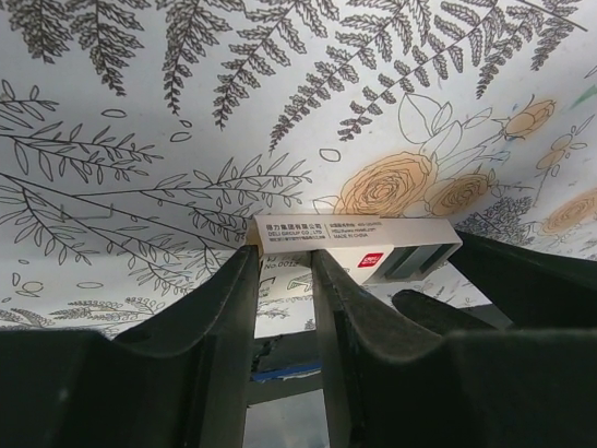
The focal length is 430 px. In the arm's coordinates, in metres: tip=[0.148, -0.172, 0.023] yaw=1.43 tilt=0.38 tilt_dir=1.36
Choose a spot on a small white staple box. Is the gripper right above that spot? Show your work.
Small white staple box: pixel (377, 249)
Going straight down, the gripper lands at: (285, 256)
Offset right in the image ≈ 0.034 m
Offset up in the image ≈ -0.008 m
Image right, in the arm's axes = (cos(yaw), sin(yaw)) = (cos(1.43), sin(1.43)) = (0.140, 0.990)
Image up, in the arm's axes = (-sin(yaw), cos(yaw)) = (-0.990, 0.140)
Move = offset right × image right + offset up × image up = 0.034 × (0.140, 0.990) + (-0.008) × (-0.990, 0.140) = (0.013, 0.033) m
New position = tip + move = (0.148, -0.172) + (0.013, 0.033) = (0.161, -0.139) m
Length of the move = √(0.013² + 0.033²) = 0.035 m
Lined up (within 0.02 m)? 0.035 ≥ 0.02, so no
